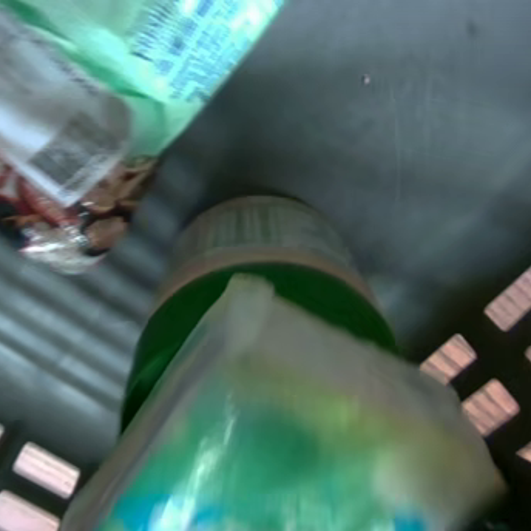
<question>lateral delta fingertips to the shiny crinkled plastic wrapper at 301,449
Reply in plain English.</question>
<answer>16 mm to the right to line up with the shiny crinkled plastic wrapper at 301,449.</answer>
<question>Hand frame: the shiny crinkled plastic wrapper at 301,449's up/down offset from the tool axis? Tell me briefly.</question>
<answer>Roughly 19 mm up.</answer>
